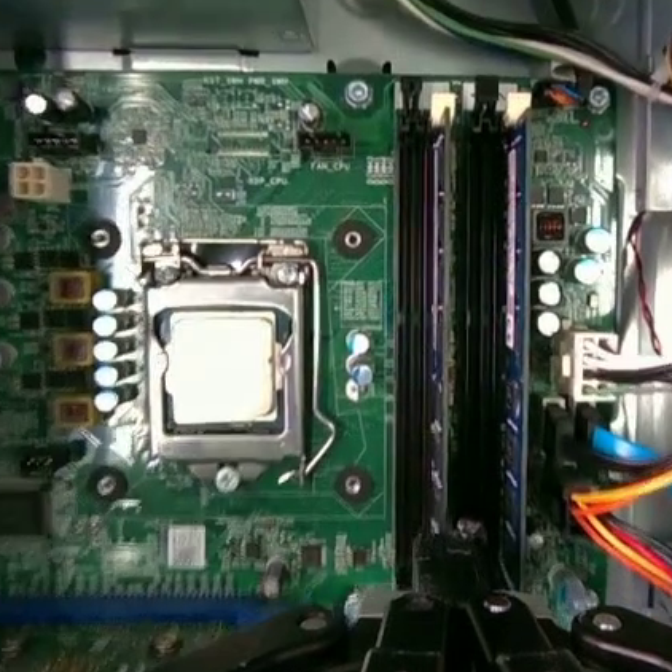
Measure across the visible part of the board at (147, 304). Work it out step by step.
Real size: about 15.9 cm
Edge pixels: (147, 74), (147, 596)
Size in the image = 596 - 74 = 522 px
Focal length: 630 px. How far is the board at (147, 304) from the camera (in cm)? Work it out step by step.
Distance = focal length * real size / size in the image = 630 * 15.9 / 522 = 19.2 cm
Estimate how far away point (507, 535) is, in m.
0.18
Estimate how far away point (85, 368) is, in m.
0.19
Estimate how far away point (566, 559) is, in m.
0.20
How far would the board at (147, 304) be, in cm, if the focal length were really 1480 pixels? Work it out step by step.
Distance = focal length * real size / size in the image = 1480 * 15.9 / 522 = 45.1 cm
